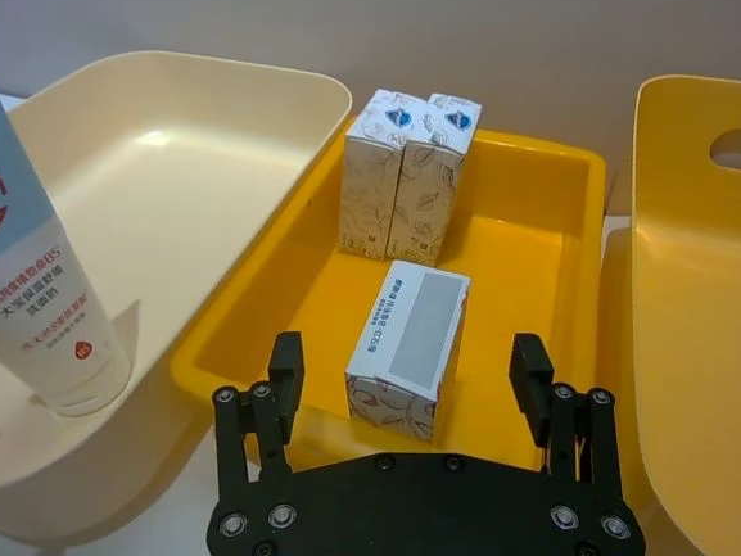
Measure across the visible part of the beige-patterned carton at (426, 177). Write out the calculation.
Real size ≈ 3.4 cm
Endpoints: (401, 170), (457, 186)
Apparent size = sqrt((457 - 401)^2 + (186 - 170)^2) = 58 px
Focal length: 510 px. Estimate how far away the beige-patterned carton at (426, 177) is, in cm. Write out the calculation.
Depth = focal length * real size / apparent size = 510 * 3.4 / 58 = 29.9 cm
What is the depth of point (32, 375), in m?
0.25
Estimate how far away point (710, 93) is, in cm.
31.5
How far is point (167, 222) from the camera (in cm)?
39.7
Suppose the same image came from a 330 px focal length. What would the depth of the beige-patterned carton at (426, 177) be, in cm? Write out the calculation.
Depth = focal length * real size / apparent size = 330 * 3.4 / 58 = 19.3 cm
